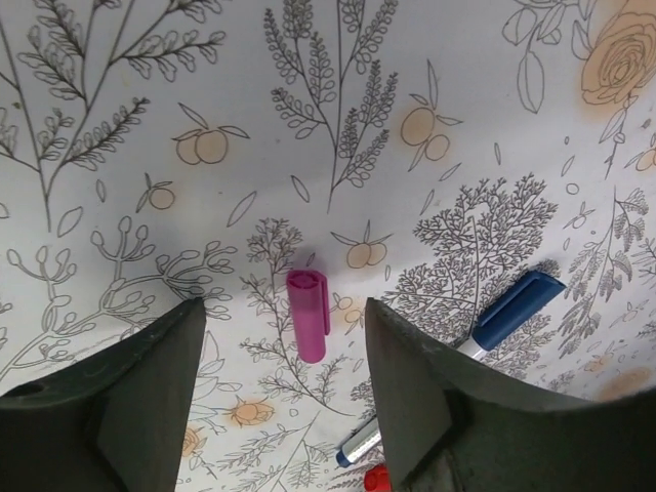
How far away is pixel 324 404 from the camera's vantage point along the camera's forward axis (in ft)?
0.677

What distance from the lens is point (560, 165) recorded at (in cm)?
16.0

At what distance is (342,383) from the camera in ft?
0.658

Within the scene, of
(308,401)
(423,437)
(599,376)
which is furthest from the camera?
(599,376)

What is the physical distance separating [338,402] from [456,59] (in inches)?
6.08

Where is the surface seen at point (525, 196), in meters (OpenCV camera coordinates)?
(0.070, -0.018, 0.164)

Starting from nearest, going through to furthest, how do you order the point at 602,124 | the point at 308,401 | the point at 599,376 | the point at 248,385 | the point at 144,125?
the point at 144,125, the point at 602,124, the point at 248,385, the point at 308,401, the point at 599,376

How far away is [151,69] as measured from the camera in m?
0.098

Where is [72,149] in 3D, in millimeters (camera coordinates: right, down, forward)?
(-63, -24, 103)

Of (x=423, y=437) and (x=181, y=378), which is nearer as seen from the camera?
(x=423, y=437)

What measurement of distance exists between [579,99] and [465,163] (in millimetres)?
40

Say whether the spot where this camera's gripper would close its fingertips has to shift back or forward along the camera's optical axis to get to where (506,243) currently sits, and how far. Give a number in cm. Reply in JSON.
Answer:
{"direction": "forward", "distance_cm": 2.8}

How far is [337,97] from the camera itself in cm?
11.8

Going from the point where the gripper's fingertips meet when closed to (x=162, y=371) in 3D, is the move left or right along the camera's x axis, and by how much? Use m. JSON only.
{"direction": "left", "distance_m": 0.021}

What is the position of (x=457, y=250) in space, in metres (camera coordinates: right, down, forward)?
(0.048, 0.002, 0.170)

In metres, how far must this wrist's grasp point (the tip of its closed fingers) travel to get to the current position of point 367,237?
0.037

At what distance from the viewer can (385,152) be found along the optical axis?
0.134 metres

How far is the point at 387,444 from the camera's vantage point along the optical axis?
113 millimetres

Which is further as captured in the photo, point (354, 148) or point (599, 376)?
point (599, 376)

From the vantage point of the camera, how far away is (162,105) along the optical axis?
0.342ft

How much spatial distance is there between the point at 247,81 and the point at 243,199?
0.110ft

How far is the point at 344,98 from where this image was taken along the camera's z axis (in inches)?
4.69

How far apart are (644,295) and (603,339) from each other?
0.107 feet

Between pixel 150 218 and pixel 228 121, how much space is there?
3.6 centimetres

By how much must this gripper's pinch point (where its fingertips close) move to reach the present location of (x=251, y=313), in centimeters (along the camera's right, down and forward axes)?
(-1.2, 0.4, 0.7)

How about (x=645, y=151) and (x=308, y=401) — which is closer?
(x=645, y=151)

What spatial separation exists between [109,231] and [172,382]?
0.047 meters
